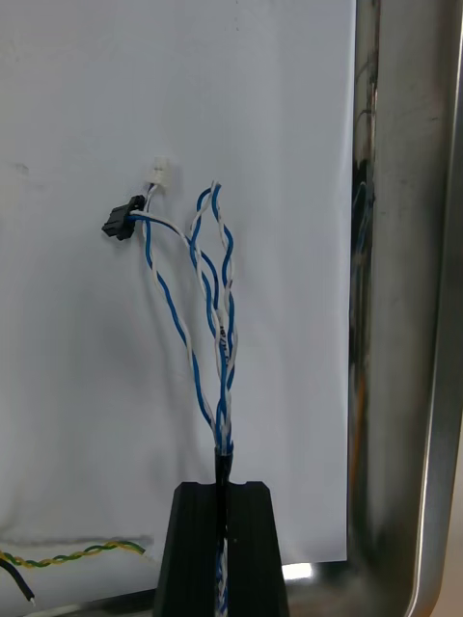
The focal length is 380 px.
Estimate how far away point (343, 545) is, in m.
0.158
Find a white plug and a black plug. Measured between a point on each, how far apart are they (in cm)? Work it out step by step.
White plug: pixel (161, 172), depth: about 11.1 cm
Black plug: pixel (118, 224), depth: about 10.8 cm
Gap across the image: about 2.0 cm
Depth gap = 11.1 - 10.8 = 0.3 cm
Straight-line distance = sqrt(gap across the image^2 + depth gap^2) = sqrt(2.0^2 + 0.3^2) = 2.0 cm
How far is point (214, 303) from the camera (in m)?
0.124
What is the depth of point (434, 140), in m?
0.096
